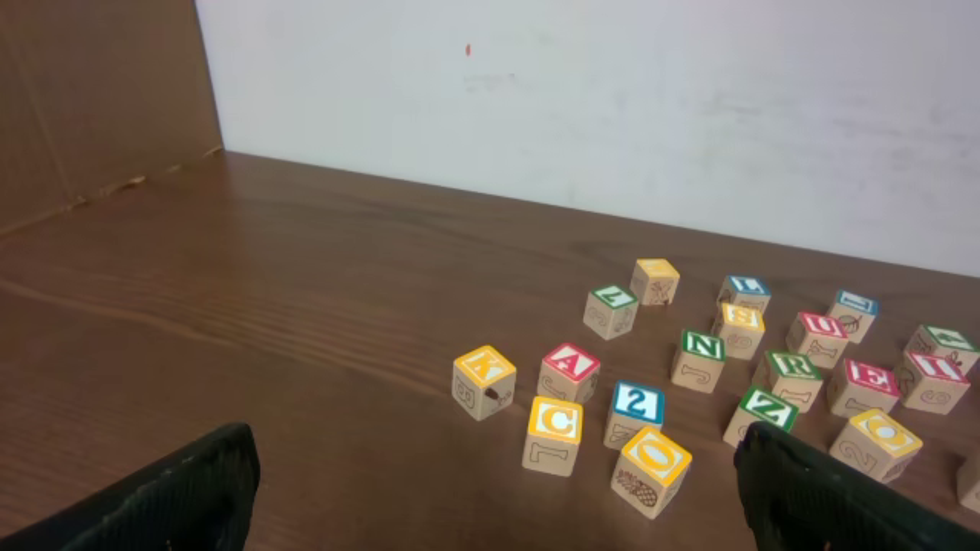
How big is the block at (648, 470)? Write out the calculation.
Actual span ≈ 4.1 cm
Opposite edges: (628, 502), (669, 440)
Span in the image = √((669 - 628)² + (502 - 440)²) = 74 px
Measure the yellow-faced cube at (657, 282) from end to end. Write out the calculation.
Actual span ≈ 4.1 cm
Opposite edges: (631, 282), (679, 282)
Span in the image = 679 - 631 = 48 px
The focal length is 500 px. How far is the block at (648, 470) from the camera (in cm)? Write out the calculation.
Distance from the camera = focal length · actual span / span in the image = 500 · 4.1 / 74 = 27.7 cm
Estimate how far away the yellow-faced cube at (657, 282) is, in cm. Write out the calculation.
Distance from the camera = focal length · actual span / span in the image = 500 · 4.1 / 48 = 42.7 cm
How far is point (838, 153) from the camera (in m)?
0.522
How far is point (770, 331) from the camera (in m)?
0.427
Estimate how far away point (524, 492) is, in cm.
27.6
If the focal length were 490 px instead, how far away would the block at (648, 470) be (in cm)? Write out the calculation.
Distance from the camera = focal length · actual span / span in the image = 490 · 4.1 / 74 = 27.1 cm
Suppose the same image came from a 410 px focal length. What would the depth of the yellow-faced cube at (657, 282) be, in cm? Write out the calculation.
Distance from the camera = focal length · actual span / span in the image = 410 · 4.1 / 48 = 35.0 cm
